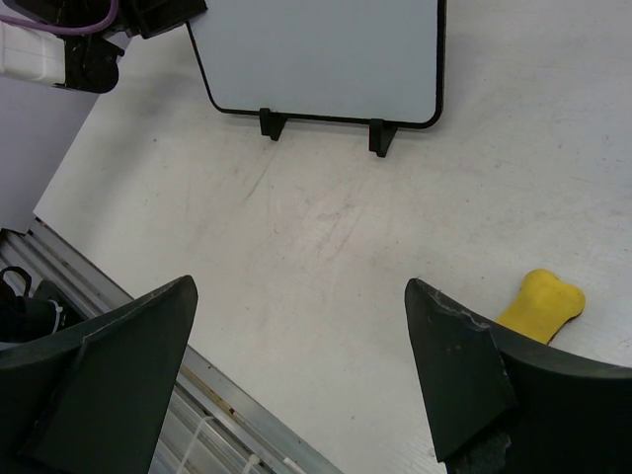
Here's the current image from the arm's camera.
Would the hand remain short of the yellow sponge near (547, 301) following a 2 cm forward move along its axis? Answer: Yes
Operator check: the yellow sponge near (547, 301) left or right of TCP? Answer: Right
